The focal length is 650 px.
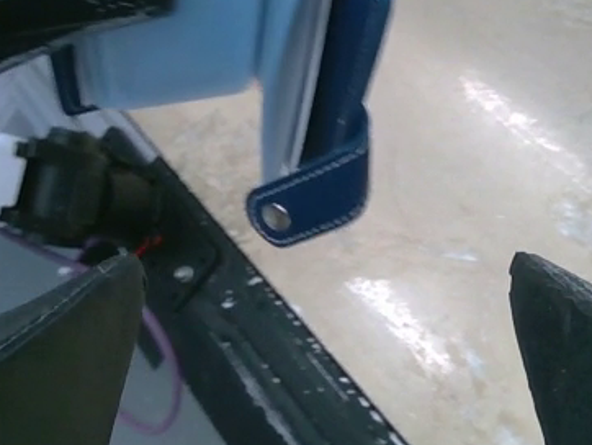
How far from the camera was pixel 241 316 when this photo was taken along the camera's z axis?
0.523 m

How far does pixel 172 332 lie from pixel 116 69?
36.8cm

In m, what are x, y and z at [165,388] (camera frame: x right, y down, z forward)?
(-0.108, 0.138, 0.550)

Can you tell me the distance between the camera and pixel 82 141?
0.498m

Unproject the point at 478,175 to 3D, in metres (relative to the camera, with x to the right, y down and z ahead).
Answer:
(0.126, -0.032, 0.436)

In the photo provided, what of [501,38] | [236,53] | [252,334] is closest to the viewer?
[236,53]

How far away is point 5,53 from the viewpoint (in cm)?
18.5

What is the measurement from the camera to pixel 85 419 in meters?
0.120

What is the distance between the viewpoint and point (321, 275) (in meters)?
0.493

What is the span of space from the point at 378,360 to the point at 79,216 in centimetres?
24.4

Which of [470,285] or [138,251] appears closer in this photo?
[470,285]

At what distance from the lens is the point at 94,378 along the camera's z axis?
123 mm

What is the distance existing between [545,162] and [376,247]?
133 mm

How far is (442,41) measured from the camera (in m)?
0.467

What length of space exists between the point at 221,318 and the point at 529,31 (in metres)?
0.321

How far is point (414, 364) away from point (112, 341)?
33.9 cm

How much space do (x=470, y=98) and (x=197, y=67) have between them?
27.4cm

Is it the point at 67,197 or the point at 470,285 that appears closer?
the point at 470,285

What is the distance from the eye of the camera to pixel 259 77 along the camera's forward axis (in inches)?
9.18

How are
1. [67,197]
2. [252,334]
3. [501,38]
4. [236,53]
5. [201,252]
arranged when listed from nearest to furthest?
[236,53] → [501,38] → [67,197] → [252,334] → [201,252]

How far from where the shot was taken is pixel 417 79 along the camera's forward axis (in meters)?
0.473

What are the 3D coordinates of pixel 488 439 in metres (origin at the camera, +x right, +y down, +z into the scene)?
(0.122, 0.137, 0.407)

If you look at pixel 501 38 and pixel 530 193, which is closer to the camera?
pixel 530 193
